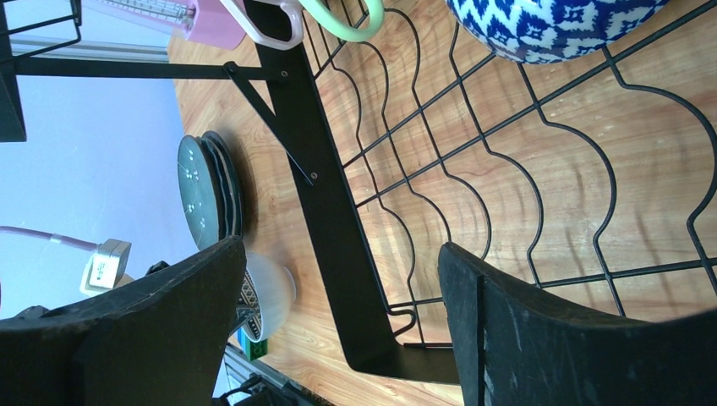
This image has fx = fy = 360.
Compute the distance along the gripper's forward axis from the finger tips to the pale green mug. 138 mm
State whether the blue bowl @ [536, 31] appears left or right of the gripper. Right
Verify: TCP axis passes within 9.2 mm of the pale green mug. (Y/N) N
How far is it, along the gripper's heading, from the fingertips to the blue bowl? 69 mm
